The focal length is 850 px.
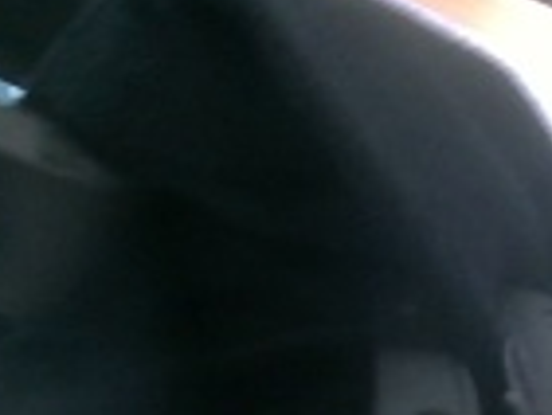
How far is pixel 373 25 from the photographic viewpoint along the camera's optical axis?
10.4 cm

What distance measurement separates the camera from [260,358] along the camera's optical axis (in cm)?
11.7

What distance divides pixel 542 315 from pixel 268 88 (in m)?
0.041

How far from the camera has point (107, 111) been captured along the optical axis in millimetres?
104

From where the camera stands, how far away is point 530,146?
0.119 metres

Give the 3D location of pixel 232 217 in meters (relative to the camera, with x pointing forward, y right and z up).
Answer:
(0.109, -0.005, -0.001)

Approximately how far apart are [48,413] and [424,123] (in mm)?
67

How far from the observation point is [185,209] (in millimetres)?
111

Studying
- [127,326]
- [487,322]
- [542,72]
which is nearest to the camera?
[487,322]

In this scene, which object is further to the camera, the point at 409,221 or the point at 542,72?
the point at 542,72

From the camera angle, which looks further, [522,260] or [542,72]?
[542,72]

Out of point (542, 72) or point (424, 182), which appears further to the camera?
point (542, 72)

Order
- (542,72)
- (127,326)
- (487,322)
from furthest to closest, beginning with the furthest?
(542,72), (127,326), (487,322)

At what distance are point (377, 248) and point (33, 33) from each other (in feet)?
0.335

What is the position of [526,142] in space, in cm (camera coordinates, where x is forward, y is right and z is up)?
(11.9, 3.6, 0.9)

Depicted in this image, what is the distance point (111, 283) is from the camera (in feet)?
0.368

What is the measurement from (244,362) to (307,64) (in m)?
0.044

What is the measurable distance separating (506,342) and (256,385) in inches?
1.57

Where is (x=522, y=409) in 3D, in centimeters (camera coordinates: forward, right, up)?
(7.8, 2.4, -1.9)

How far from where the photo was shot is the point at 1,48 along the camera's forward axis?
0.177 meters

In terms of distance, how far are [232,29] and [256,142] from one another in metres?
0.013

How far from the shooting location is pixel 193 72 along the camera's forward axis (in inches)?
3.94

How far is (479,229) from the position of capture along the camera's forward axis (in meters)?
0.105
